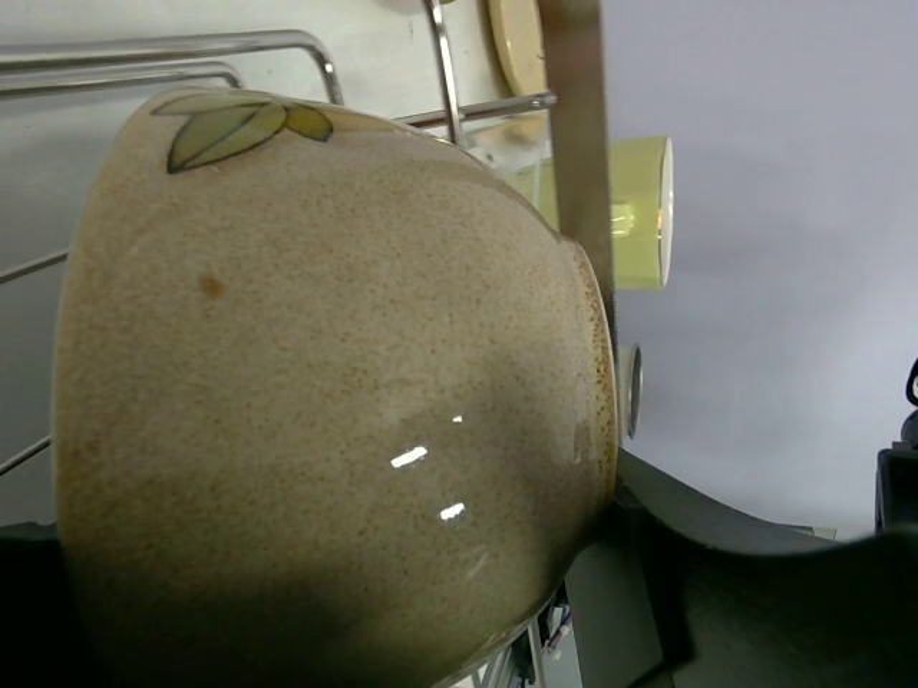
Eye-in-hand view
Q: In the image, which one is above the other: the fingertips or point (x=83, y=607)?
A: In the image, the fingertips are above point (x=83, y=607).
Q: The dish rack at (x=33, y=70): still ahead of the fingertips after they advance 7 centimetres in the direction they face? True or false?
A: False.
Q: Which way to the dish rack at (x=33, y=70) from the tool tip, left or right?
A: Left, I think.
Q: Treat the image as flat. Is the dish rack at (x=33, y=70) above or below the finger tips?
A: The dish rack at (x=33, y=70) appears above the finger tips in the image.
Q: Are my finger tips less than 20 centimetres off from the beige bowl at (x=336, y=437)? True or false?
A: True.
